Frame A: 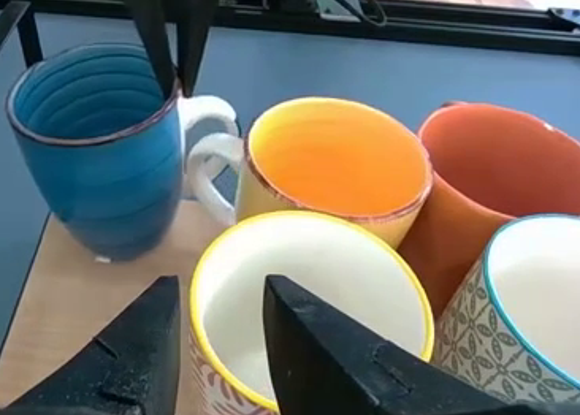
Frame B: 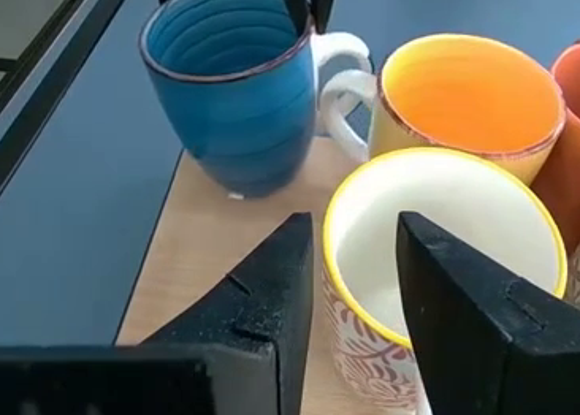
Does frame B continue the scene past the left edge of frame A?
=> yes
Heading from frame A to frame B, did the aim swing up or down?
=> down
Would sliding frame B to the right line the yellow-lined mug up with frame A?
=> no
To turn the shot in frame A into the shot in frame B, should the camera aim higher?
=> no
